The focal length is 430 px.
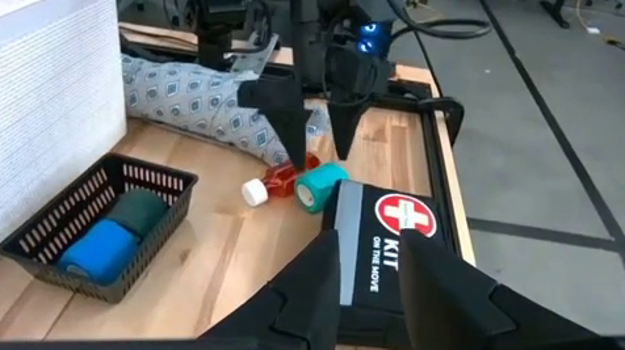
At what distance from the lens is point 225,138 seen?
577mm

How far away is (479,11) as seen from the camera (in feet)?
13.170

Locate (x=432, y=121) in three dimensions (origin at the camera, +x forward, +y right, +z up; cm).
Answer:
(69.3, 19.7, 8.8)

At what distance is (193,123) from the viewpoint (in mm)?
583

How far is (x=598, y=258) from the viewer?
1.664 m

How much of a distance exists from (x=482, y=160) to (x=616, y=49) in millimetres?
2524

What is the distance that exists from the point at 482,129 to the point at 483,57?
1.063 metres

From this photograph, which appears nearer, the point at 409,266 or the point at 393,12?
the point at 409,266

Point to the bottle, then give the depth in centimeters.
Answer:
(277, 184), 52.2 centimeters

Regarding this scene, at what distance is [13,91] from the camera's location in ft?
1.345

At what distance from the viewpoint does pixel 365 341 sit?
376 millimetres

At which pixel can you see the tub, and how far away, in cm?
(80,216), 45.8 cm

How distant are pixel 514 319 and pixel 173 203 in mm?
419

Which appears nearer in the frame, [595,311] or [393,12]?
[393,12]

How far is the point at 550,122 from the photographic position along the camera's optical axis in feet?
8.171

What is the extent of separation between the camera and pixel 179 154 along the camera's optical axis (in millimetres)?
587

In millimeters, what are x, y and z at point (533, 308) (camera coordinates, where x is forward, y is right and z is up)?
(63, 34, -21)

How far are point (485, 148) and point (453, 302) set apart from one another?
233.9 centimetres

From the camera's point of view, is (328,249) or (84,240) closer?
(328,249)
